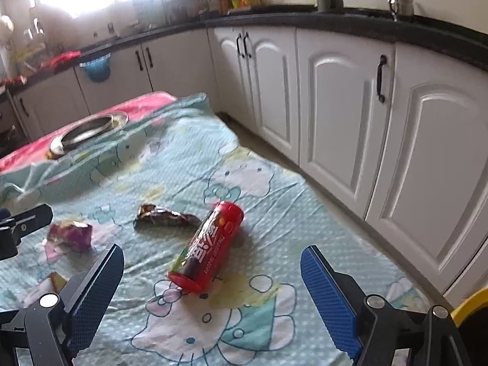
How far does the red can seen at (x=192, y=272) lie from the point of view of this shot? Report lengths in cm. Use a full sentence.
Looking through the camera, the red can seen at (x=192, y=272) is about 19.6 cm away.
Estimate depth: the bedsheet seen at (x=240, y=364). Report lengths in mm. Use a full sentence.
The z-distance from the camera to the bedsheet seen at (x=240, y=364) is 149 mm.
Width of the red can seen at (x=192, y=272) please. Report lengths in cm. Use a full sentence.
From the image, the width of the red can seen at (x=192, y=272) is estimated at 3.2 cm.
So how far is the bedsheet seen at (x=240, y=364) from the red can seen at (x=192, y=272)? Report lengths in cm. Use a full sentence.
distance from the bedsheet seen at (x=240, y=364) to the red can seen at (x=192, y=272) is roughly 8.3 cm
